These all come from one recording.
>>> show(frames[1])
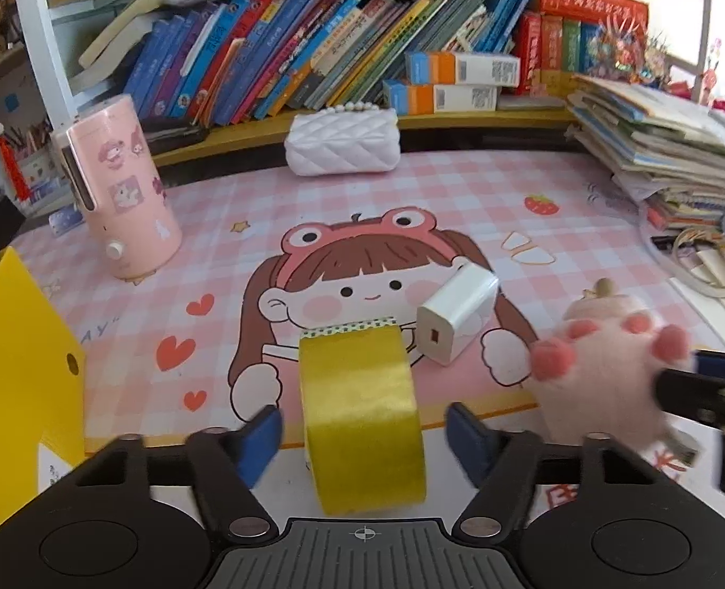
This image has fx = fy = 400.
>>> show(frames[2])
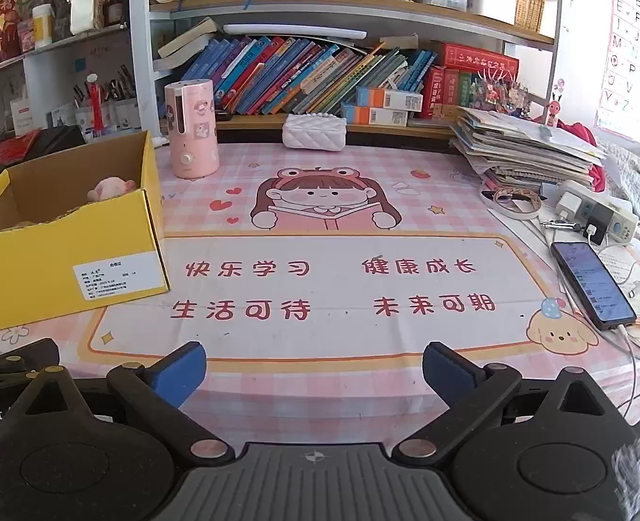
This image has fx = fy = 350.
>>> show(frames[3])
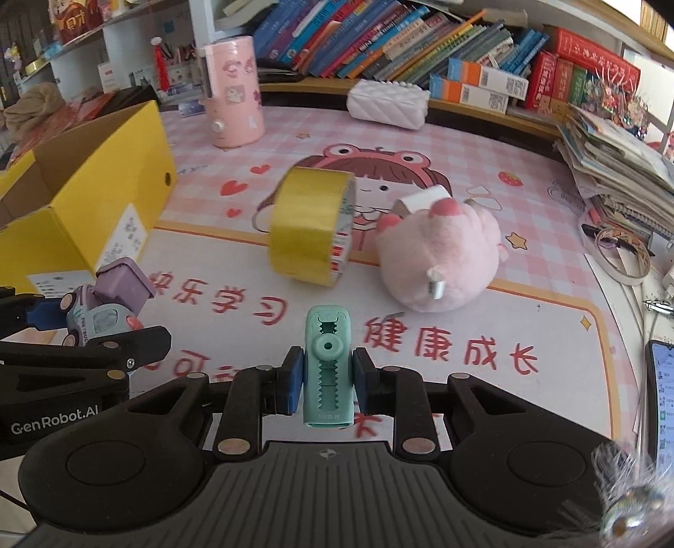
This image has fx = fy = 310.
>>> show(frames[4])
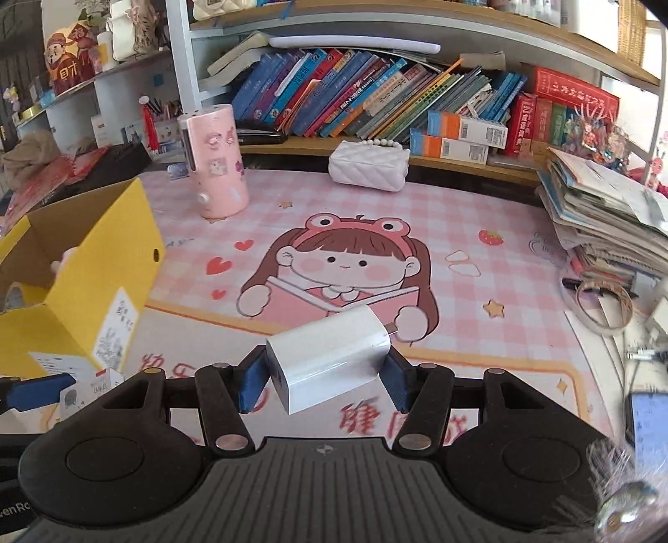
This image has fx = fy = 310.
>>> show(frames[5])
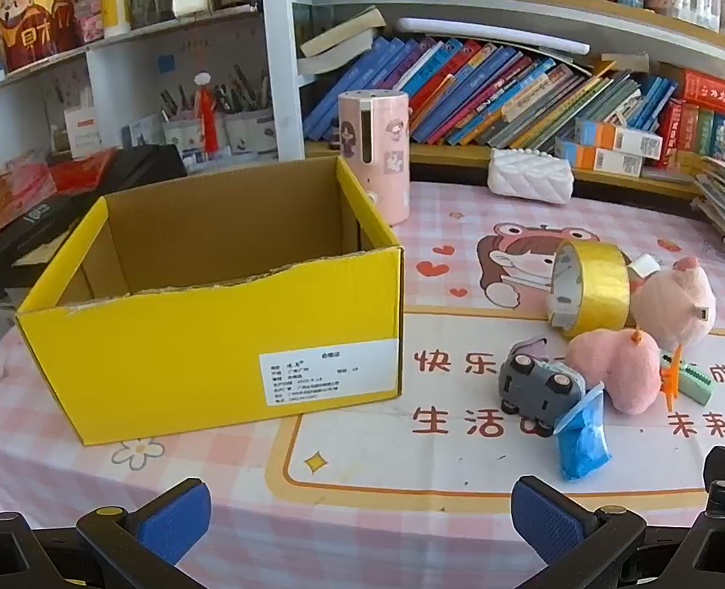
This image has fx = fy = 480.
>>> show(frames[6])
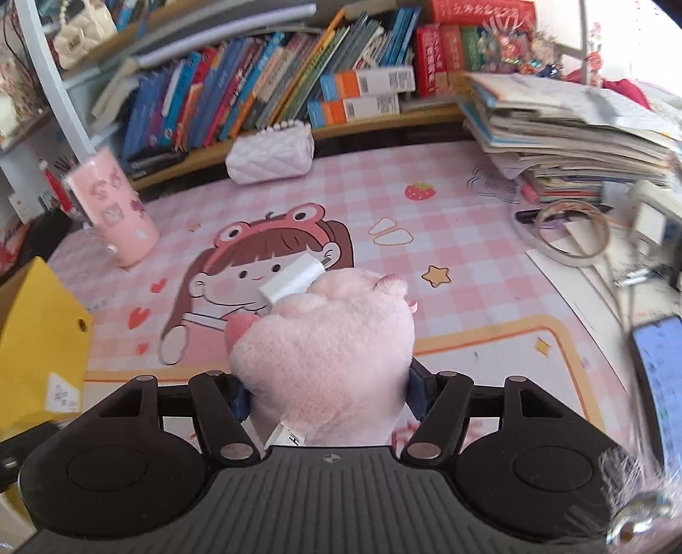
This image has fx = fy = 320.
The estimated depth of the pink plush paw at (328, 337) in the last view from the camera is ten centimetres.
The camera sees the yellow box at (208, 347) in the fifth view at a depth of twenty-seven centimetres.
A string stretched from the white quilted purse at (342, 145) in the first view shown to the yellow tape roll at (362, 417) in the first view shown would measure thirty-three centimetres.
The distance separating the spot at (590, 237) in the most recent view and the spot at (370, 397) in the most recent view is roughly thirty centimetres.
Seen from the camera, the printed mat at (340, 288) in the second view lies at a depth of thirty-six centimetres.
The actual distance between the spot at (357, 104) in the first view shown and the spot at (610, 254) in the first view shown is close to thirty-six centimetres.
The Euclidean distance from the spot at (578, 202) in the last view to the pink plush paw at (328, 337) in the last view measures thirty-three centimetres.
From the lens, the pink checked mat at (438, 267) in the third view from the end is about thirty-four centimetres away.
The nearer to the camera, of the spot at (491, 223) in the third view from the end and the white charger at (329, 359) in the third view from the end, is the white charger at (329, 359) in the third view from the end.
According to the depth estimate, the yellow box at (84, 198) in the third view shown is eighteen centimetres from the camera.
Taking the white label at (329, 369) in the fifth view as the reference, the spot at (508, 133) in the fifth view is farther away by forty-five centimetres.
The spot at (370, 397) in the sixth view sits ten centimetres from the camera.
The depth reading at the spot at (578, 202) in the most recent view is twenty-six centimetres.
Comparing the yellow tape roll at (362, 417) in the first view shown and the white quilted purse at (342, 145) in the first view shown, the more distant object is the white quilted purse.
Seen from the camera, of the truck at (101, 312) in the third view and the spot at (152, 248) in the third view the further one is the spot at (152, 248) in the third view.
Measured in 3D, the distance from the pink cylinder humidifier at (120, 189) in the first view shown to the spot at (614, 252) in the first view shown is forty-four centimetres.
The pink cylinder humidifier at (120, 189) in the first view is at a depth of twenty-eight centimetres.
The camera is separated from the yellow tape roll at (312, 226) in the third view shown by nineteen centimetres.
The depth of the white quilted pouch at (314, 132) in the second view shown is sixty-five centimetres.
